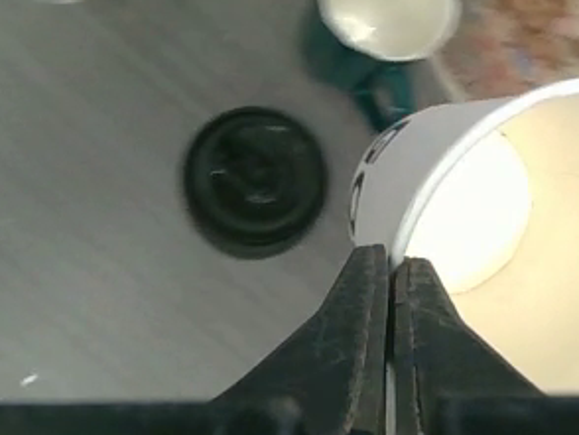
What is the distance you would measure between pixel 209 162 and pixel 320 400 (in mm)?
382

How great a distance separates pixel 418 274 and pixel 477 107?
48 millimetres

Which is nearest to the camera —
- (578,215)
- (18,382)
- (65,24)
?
(578,215)

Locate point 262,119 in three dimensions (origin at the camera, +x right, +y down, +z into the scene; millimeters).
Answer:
(-15, -59, 465)

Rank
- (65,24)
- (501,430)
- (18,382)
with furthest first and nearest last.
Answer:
1. (65,24)
2. (18,382)
3. (501,430)

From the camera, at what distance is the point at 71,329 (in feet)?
1.628

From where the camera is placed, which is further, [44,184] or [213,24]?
[213,24]

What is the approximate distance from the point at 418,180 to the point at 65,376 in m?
0.396

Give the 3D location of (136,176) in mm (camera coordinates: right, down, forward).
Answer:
(-96, -27, 515)

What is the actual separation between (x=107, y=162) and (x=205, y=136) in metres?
0.087

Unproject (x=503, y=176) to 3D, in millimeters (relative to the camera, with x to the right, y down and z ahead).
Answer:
(64, -12, 226)

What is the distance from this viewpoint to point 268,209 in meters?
0.454

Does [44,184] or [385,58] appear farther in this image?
[44,184]

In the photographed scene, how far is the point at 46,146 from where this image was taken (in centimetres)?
50.8

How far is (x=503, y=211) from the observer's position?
0.227 metres

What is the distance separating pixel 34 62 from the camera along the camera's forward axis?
0.513m

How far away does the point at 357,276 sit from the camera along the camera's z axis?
0.124 metres

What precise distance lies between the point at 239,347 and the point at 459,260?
304mm

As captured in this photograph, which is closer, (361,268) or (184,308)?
(361,268)

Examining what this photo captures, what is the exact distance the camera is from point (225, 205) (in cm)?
45.2

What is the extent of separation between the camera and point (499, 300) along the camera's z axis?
21.9 cm

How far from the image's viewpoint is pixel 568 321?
7.67 inches

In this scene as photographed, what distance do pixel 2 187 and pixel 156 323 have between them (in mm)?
125
